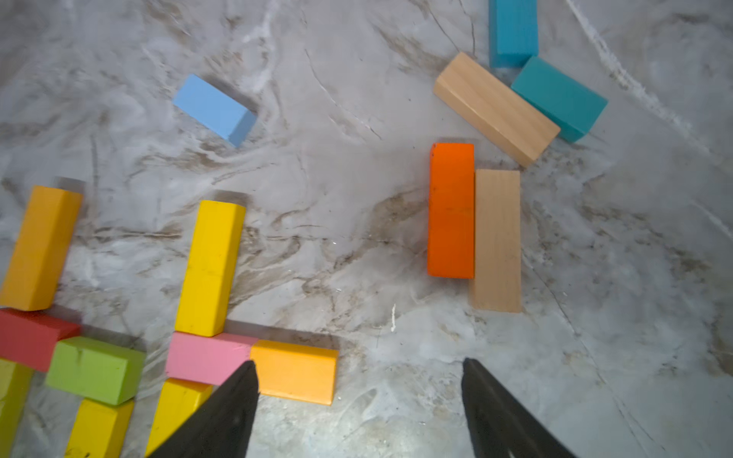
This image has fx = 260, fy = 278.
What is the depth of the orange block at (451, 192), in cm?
17.3
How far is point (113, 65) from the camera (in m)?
0.234
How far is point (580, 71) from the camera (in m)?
0.198
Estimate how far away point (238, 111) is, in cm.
20.1
